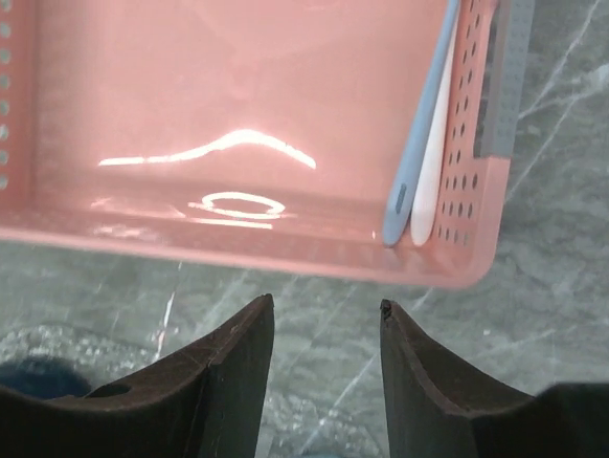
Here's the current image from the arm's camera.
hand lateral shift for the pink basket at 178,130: left 0.100 metres
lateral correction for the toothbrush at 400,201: right
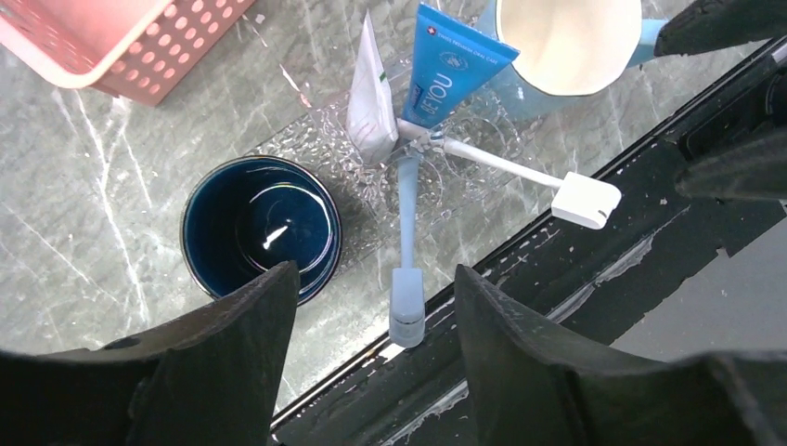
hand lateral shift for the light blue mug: right 0.127 metres
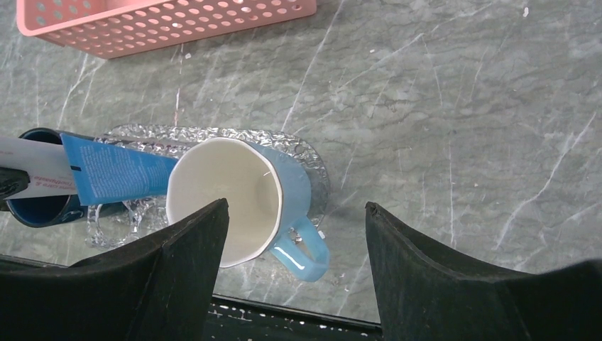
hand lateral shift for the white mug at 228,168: left 0.056 metres
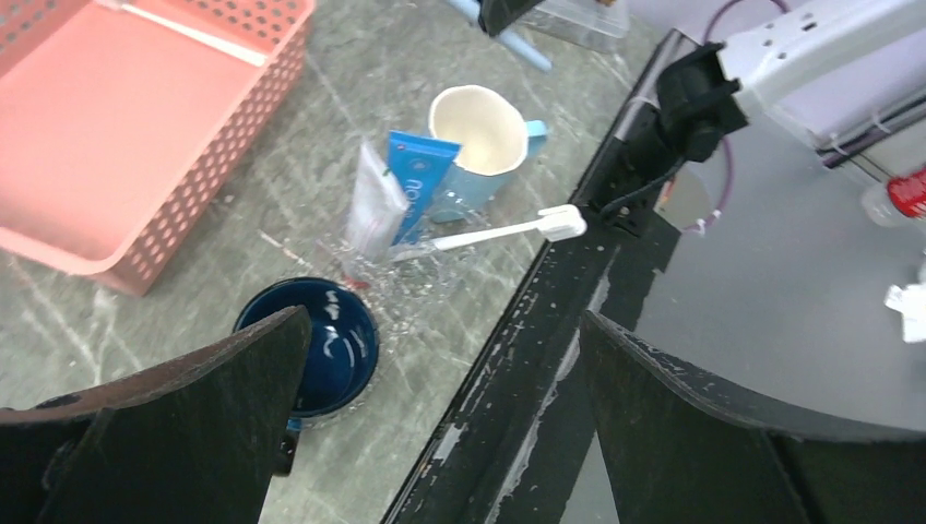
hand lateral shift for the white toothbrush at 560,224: right 0.071 metres
